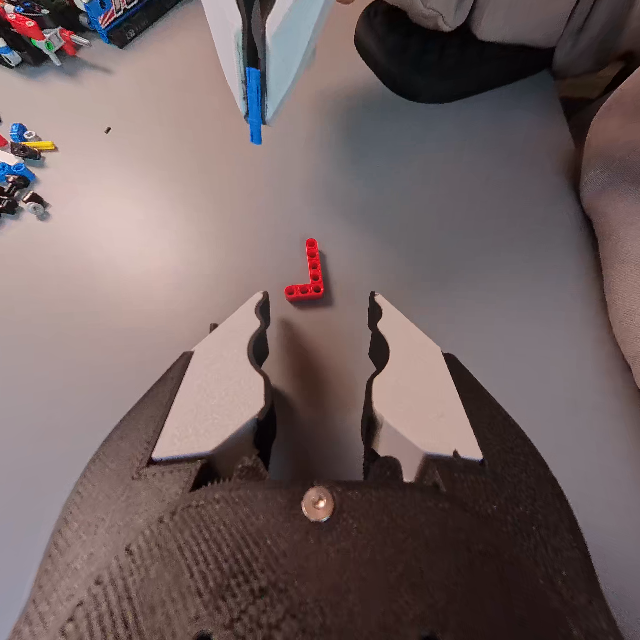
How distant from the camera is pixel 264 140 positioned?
20.7 cm

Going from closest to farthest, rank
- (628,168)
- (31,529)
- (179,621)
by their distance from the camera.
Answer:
(179,621), (31,529), (628,168)

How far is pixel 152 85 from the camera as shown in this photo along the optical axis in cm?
21.8

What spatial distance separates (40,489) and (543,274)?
1.019 feet

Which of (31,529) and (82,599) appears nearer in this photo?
(82,599)

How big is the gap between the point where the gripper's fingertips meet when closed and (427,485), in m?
0.107

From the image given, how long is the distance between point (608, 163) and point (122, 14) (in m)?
0.398

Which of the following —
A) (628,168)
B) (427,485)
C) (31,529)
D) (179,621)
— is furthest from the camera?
(628,168)

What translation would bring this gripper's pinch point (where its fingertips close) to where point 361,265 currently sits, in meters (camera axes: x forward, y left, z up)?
(0.025, -0.027, 0.022)

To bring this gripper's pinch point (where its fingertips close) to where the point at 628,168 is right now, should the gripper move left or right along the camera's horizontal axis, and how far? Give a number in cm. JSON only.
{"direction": "right", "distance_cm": 19.5}

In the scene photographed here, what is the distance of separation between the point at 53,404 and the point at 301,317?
5.43 inches

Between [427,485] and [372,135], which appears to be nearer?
[427,485]

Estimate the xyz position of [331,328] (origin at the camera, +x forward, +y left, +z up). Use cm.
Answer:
(16.2, -0.7, -0.5)

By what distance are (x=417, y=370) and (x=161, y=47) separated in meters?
0.338

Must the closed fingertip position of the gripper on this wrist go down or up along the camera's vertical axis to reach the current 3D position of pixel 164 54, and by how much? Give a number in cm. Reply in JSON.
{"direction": "up", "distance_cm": 21.4}

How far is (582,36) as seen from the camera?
0.217 metres

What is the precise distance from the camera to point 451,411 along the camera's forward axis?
0.073m

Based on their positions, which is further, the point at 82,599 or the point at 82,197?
the point at 82,197

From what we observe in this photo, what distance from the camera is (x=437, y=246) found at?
0.185 m

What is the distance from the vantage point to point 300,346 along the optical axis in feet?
0.517

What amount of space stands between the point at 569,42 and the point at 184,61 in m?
0.324

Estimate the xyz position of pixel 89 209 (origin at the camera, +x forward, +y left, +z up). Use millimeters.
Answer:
(178, 153, 73)

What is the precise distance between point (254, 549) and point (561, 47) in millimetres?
393

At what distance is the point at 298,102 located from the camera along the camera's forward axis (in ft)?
0.729

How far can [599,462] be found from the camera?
146mm

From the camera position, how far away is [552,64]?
24.8 cm

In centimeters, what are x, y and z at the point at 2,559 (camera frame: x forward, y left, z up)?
(11.9, 14.1, -10.6)
